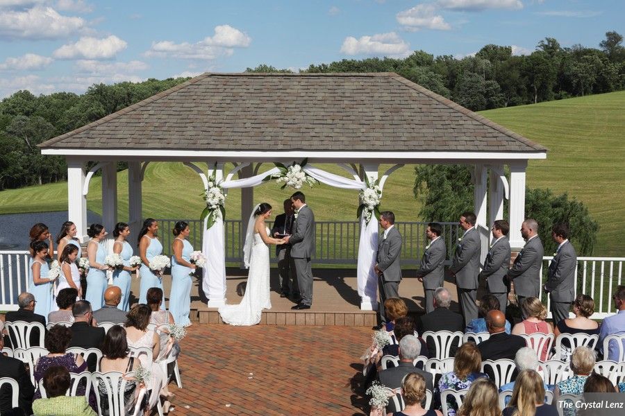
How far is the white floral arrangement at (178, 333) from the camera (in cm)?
757.0
